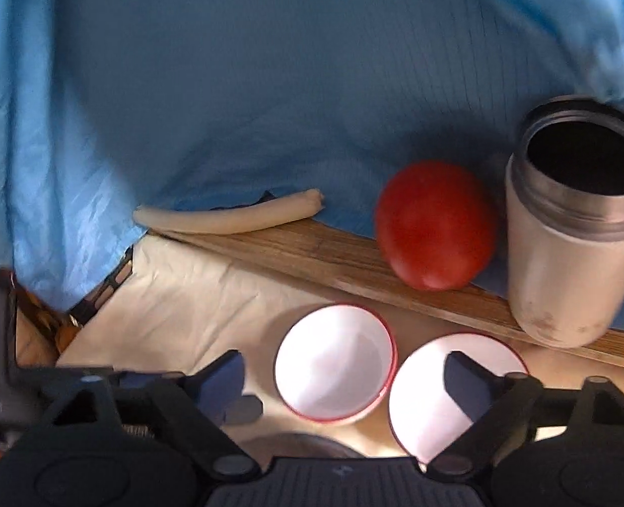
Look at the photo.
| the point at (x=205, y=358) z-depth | 328 millimeters. |
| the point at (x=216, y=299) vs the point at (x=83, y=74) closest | The point at (x=83, y=74). |
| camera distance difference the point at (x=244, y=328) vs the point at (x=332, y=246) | 69 millimeters. |
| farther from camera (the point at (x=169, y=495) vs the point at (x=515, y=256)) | The point at (x=515, y=256). |
